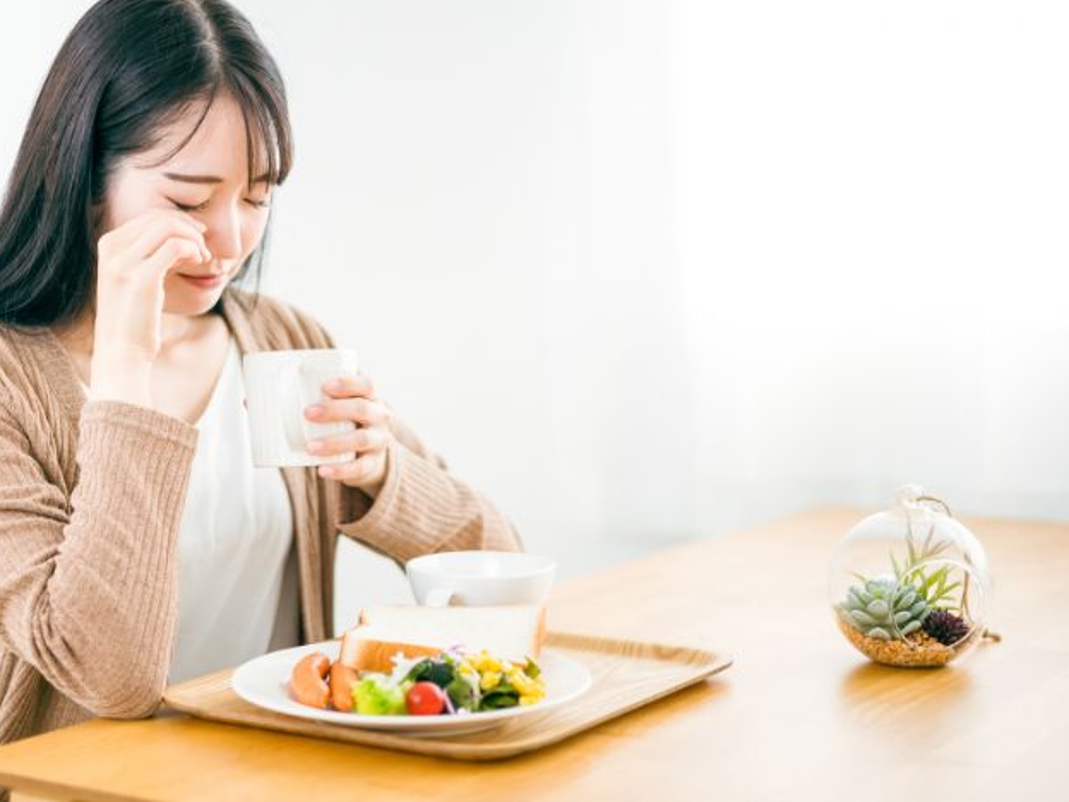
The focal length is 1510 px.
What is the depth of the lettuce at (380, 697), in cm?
94.1
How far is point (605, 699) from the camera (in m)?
1.025
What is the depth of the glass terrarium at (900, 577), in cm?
114.4
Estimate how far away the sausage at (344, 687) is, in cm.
96.9
